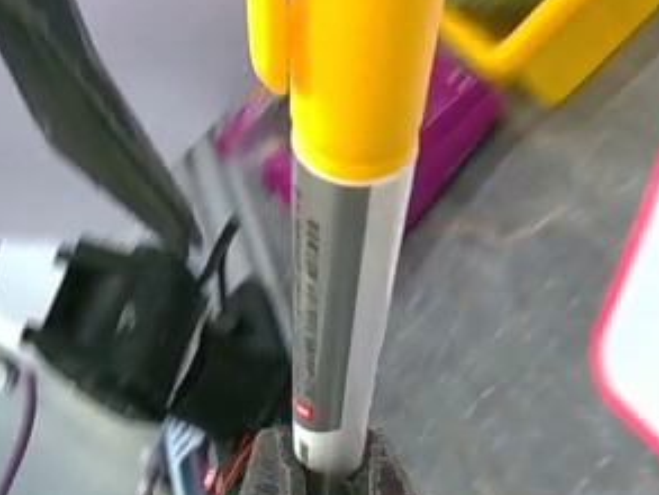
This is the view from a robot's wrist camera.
Report the depth value at point 412,464. Round it. Answer: 45 centimeters
Camera distance of point 277,228? Round it. Answer: 64 centimeters
camera to point 410,473 distance pls
Round it. Answer: 45 centimeters
Tell me whether point 210,194 is closer to the camera than point 131,390. True or false? Answer: False
